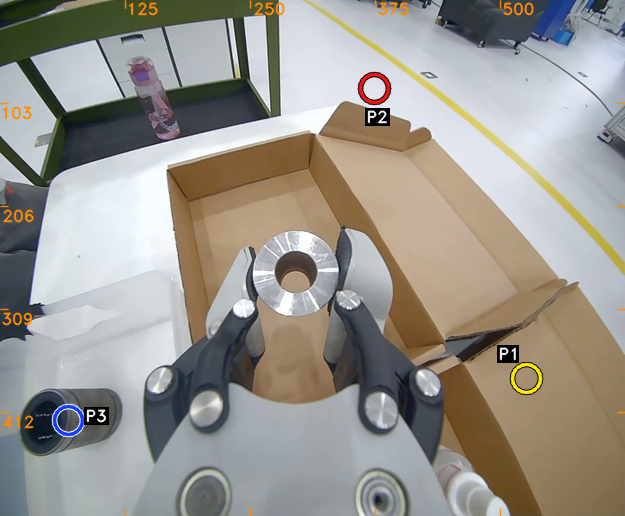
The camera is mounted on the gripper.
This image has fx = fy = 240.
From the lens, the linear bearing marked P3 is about 6.6 inches away.
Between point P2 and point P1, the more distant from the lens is point P2.
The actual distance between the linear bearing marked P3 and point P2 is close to 84.9 inches.
